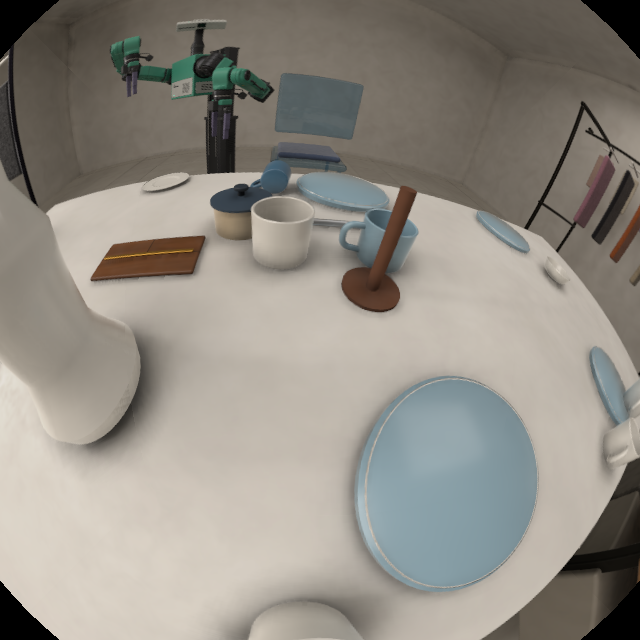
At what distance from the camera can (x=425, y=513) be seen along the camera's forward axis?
6.33 inches

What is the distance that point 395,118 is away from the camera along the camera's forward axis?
3436 millimetres

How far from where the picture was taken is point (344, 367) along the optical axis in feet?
0.888

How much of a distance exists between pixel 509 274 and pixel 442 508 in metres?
0.581

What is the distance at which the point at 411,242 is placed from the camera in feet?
1.146

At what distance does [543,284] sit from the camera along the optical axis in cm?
53.1

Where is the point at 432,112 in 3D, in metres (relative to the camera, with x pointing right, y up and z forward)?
(2.187, 4.034, 3.288)

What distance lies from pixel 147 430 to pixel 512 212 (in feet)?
17.707

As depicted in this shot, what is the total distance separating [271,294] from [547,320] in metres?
0.611

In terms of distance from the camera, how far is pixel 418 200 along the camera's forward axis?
683 mm

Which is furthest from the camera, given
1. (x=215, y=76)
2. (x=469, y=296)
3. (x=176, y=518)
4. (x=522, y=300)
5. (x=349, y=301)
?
(x=215, y=76)

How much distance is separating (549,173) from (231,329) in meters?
5.081

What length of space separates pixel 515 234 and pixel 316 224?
80.2 cm

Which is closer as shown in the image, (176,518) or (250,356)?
(176,518)

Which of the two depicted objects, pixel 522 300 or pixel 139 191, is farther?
pixel 139 191

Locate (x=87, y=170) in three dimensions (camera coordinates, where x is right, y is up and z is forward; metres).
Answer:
(-4.842, 3.114, 2.847)

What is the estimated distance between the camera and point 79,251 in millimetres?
327

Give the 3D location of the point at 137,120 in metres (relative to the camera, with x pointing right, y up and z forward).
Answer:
(-3.303, 3.610, 2.570)

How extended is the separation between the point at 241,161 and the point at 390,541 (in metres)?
3.912

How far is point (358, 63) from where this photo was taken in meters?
2.556

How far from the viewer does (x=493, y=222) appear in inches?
27.69

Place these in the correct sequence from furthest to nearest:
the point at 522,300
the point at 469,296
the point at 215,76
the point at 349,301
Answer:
the point at 215,76
the point at 522,300
the point at 469,296
the point at 349,301

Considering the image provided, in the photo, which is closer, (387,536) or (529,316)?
(387,536)
